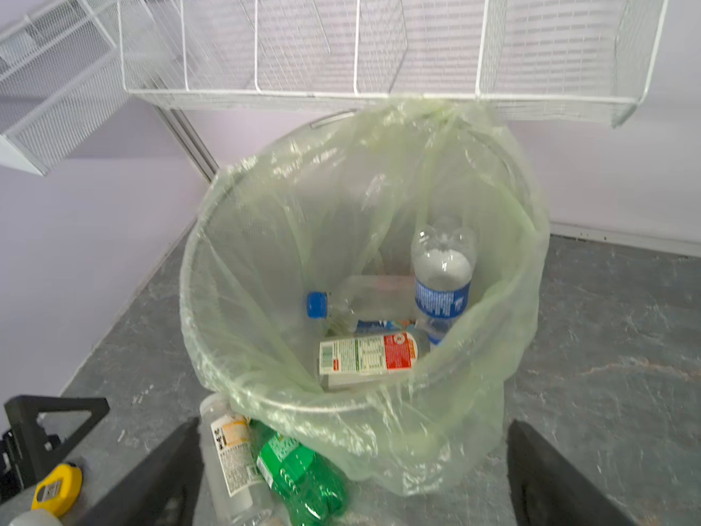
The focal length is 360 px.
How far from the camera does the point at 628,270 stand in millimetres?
475

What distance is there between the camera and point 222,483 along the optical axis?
0.413 m

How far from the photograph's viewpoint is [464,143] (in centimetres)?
28.9

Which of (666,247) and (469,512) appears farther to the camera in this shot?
(666,247)

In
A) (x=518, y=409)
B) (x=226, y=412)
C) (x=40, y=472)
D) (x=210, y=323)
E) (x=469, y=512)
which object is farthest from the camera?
(x=226, y=412)

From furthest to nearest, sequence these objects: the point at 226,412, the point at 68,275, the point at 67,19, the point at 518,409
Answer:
1. the point at 68,275
2. the point at 67,19
3. the point at 226,412
4. the point at 518,409

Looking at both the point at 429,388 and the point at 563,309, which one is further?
the point at 563,309

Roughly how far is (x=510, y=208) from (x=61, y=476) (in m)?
0.651

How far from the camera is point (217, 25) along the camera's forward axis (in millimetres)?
531

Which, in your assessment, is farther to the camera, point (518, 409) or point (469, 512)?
point (518, 409)

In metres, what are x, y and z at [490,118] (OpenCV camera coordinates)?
(0.109, -0.105, 0.269)

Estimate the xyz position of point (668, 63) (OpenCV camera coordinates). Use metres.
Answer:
(0.330, -0.196, 0.356)

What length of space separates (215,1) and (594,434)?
71.1 centimetres

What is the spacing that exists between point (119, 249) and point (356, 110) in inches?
23.87

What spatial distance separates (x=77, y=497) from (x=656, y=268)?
32.80 inches

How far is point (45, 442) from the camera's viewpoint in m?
0.306

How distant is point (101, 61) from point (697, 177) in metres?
0.781

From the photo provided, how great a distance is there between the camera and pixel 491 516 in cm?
38.1

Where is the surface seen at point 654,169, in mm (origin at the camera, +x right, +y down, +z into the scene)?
(385, -112, 441)

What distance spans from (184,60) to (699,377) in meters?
0.791

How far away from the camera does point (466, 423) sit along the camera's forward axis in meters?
0.179

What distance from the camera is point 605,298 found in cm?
46.3

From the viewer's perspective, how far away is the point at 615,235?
512 mm
